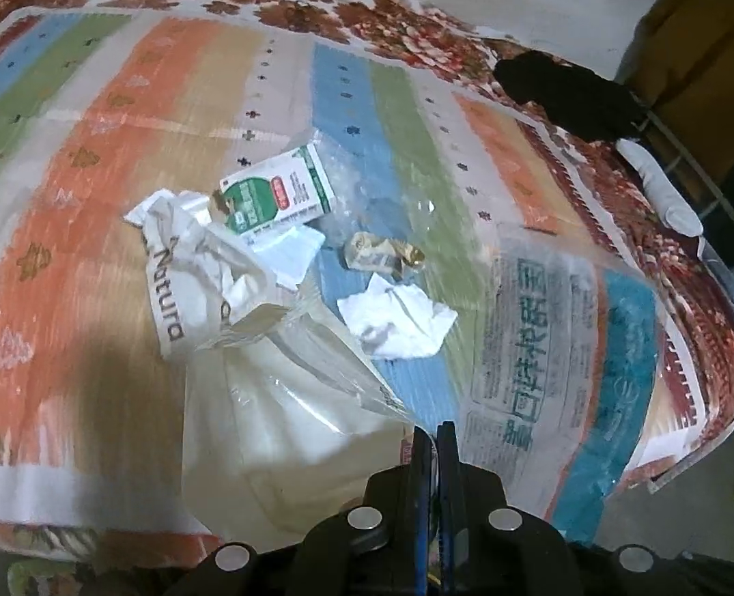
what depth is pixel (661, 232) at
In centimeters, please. about 85.8 centimeters
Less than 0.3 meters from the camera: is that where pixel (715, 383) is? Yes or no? no
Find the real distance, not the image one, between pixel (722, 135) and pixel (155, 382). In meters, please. about 1.405 meters
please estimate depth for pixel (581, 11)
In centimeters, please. about 101.4 centimeters
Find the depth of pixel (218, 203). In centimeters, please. about 40.7 centimeters
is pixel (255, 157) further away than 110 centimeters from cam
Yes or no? no
